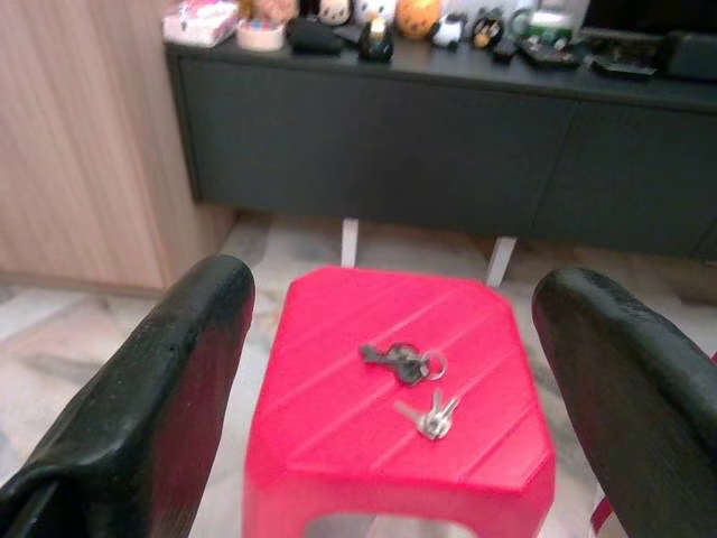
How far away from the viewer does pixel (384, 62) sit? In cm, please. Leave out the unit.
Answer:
89.0
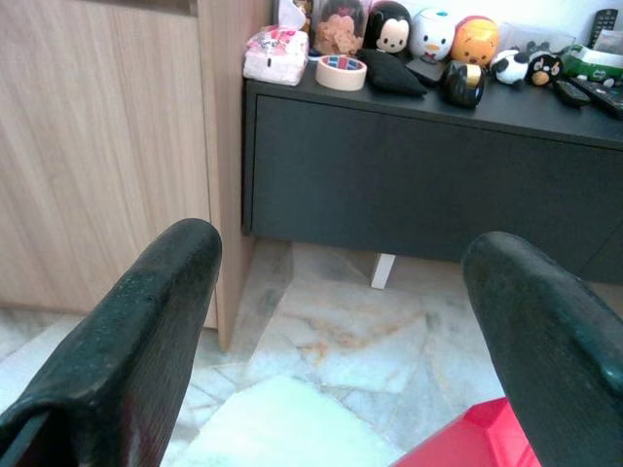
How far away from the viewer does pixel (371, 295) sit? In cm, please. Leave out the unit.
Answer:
111.4
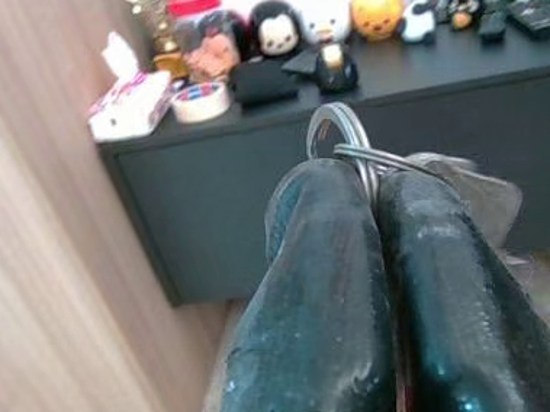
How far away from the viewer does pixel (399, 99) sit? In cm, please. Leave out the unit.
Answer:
88.8
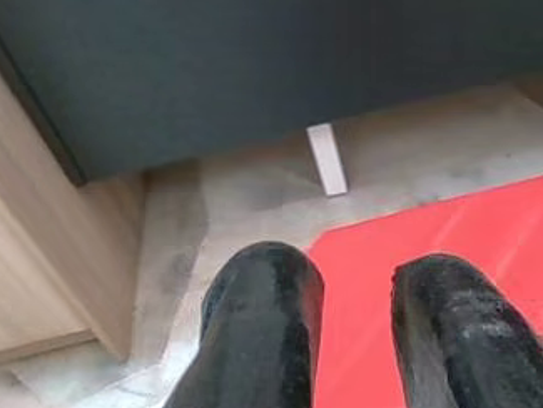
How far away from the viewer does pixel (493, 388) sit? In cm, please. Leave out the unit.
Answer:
6.1
